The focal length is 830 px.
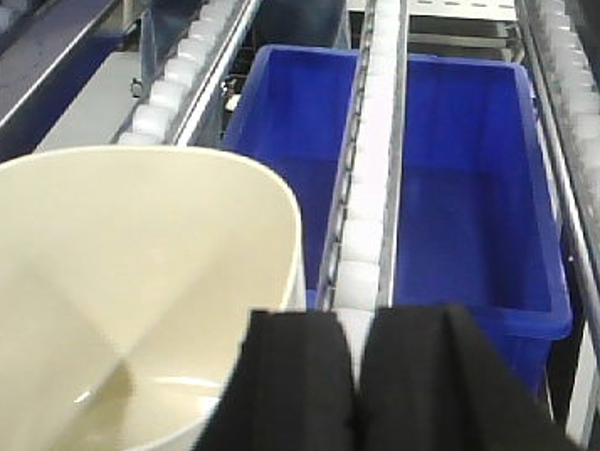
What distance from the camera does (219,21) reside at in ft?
2.267

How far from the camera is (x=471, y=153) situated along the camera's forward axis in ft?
3.816

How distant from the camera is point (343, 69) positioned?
1119 millimetres

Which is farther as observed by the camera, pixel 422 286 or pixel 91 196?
pixel 422 286

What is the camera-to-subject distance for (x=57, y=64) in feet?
1.859

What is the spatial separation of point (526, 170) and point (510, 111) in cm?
16.6

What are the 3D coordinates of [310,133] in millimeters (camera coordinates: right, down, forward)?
(14, -129, 1164)

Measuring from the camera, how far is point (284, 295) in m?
0.282

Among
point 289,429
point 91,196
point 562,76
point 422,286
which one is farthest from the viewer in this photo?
point 422,286

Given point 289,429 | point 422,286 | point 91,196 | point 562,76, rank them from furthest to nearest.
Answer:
point 422,286 > point 562,76 > point 91,196 > point 289,429

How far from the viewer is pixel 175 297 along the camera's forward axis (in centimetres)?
34.9

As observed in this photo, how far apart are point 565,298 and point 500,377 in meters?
0.685

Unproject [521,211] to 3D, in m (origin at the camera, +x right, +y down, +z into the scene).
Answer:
(0.251, -0.016, 0.932)

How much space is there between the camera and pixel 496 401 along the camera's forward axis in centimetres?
8.9

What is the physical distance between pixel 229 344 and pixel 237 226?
0.196ft

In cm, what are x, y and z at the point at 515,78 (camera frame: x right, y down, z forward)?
(29.0, -19.8, 109.4)

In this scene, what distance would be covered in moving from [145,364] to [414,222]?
29.27 inches

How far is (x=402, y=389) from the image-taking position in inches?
3.78

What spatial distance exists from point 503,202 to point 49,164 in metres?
0.801

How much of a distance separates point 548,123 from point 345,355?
1.683 ft

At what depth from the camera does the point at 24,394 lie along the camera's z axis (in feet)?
1.099

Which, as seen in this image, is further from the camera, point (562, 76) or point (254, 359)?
point (562, 76)

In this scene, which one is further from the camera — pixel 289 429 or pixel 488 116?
pixel 488 116
